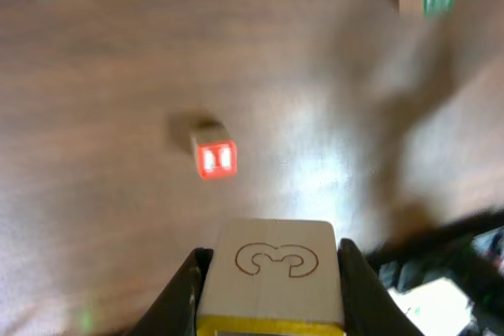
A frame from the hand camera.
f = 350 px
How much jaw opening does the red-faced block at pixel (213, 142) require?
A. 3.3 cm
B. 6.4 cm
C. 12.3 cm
A
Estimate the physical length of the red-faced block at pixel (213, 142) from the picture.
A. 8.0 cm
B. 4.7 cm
B
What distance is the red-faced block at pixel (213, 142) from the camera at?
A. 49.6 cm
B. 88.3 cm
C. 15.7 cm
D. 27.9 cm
D
